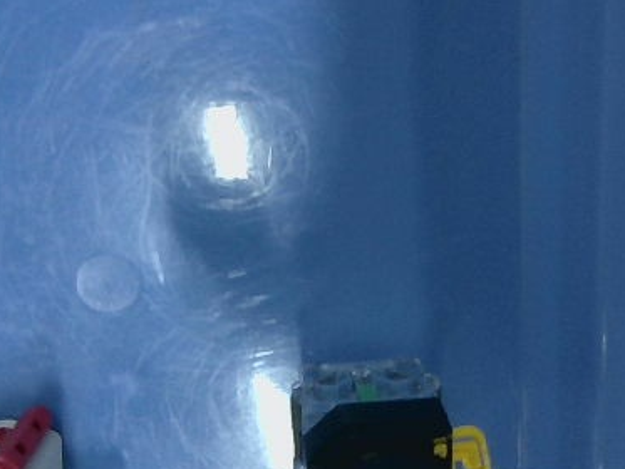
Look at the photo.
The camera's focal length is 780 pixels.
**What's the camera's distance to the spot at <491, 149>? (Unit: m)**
It's about 0.193 metres away.

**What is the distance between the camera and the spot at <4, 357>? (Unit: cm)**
It's 21.1 centimetres away.

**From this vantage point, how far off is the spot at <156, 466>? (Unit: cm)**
About 22.0 centimetres.

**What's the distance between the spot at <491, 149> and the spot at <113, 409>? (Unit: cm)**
Somewhere around 12.3 centimetres.

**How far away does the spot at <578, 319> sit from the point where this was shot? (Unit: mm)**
About 205 millimetres from the camera.

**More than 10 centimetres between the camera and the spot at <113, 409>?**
yes

